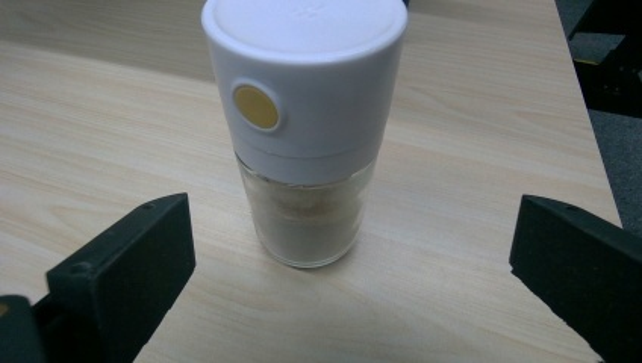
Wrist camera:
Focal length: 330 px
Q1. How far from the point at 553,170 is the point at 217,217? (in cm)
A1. 27.8 cm

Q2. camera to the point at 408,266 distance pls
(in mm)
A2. 222 mm

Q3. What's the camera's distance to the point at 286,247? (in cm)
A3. 19.3 cm

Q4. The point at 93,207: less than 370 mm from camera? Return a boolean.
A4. true

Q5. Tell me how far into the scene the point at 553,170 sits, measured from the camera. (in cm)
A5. 27.7 cm

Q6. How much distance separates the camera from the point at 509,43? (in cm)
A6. 39.9 cm

